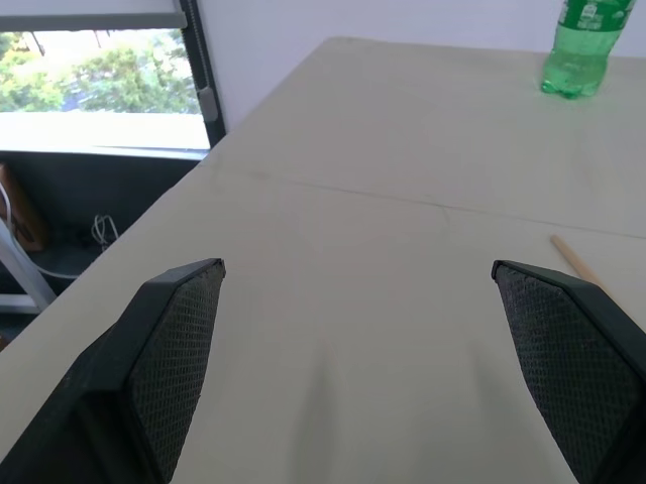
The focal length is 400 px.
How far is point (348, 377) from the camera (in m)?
0.192
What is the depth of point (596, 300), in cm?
7.1
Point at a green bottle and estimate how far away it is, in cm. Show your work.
Position in the image: (590, 24)
Edge pixels: (556, 35), (609, 52)
Apparent span = √((609 − 556)² + (52 − 35)²) = 56 px
Real span ≈ 5.6 cm
Depth = focal length × real span ÷ apparent span = 400 × 5.6 ÷ 56 = 40.0 cm
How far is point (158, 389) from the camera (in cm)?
6.5
